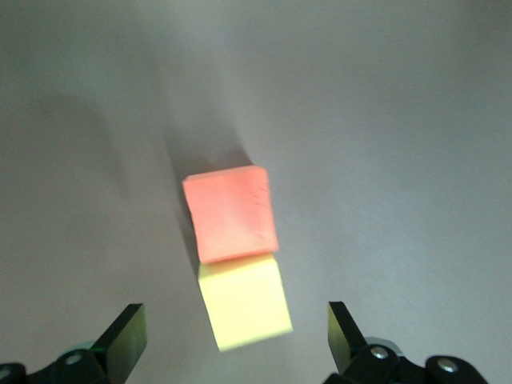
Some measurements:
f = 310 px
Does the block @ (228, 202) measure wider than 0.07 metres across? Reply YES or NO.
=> NO
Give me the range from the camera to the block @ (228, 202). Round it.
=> From where the picture was taken, the block @ (228, 202) is about 0.23 metres away.
